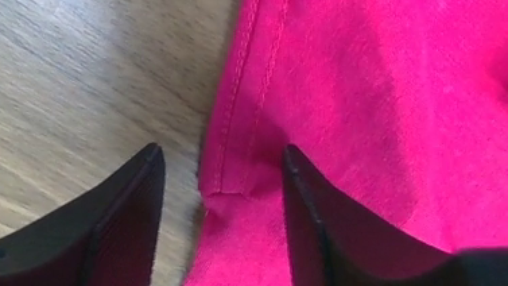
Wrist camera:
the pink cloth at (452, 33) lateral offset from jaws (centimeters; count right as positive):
+6.3
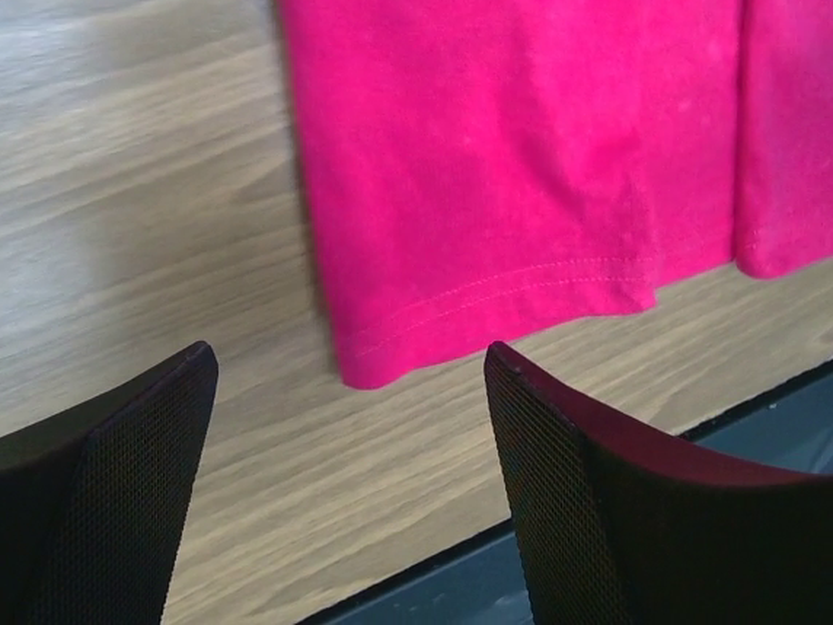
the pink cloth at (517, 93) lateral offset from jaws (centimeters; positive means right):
+5.1
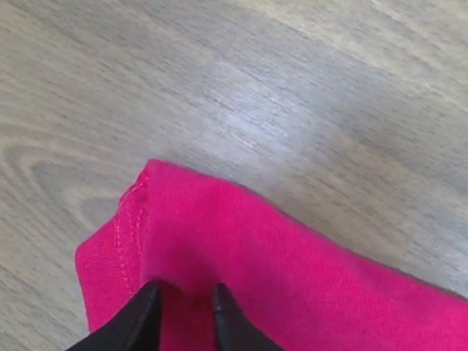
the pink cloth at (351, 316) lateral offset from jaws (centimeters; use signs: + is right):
+4.9
